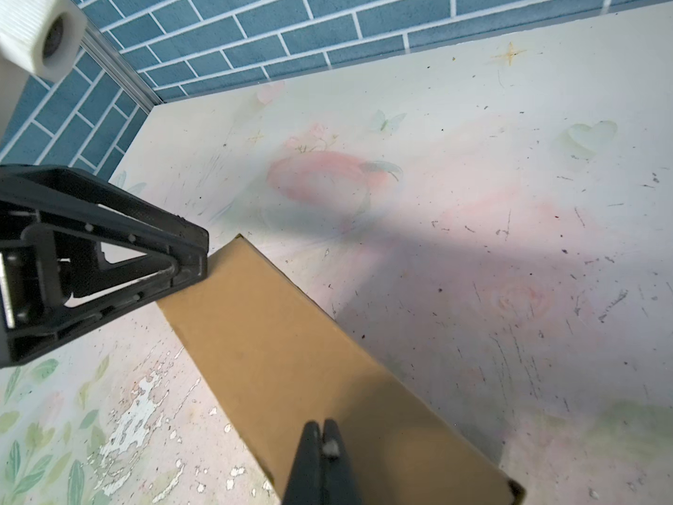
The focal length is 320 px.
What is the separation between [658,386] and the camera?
0.210 metres

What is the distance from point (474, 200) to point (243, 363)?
25.8 cm

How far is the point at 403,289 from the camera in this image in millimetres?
291

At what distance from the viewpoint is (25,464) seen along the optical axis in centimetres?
34.7

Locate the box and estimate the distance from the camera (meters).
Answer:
(287, 351), 0.130 meters

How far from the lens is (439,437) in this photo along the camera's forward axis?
0.102 meters

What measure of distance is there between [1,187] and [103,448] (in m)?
0.341

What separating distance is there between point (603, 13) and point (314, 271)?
1.363 ft

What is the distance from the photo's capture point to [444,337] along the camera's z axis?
0.859 feet

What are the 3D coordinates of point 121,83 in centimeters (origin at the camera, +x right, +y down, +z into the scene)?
(-44.8, -32.7, 62.5)

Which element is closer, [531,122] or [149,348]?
[531,122]

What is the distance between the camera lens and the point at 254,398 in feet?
0.403

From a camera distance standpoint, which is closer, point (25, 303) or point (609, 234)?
point (25, 303)

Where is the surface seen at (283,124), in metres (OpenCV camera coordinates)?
(-0.079, -0.174, 0.460)

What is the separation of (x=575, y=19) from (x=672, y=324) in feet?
1.078

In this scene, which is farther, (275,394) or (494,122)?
(494,122)

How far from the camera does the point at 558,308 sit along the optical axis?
246 mm

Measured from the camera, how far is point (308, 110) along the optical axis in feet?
1.494
